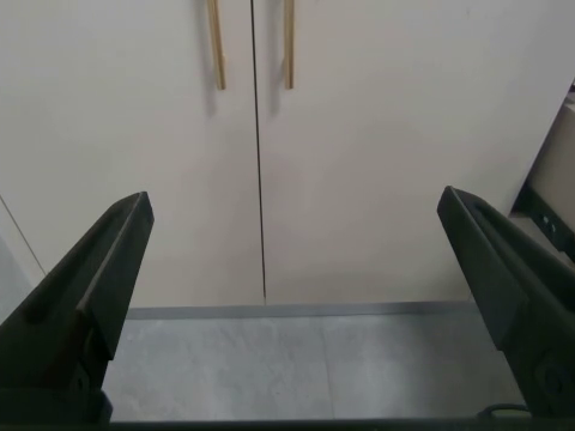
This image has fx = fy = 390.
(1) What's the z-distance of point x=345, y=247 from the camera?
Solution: 0.668 meters
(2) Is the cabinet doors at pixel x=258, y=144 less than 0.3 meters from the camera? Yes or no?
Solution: No
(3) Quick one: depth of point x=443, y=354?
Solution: 0.807 meters
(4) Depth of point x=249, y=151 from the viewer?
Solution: 0.537 meters
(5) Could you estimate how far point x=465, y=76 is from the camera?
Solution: 0.485 meters
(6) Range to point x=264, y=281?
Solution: 0.719 meters
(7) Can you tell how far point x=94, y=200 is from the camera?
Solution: 0.577 meters
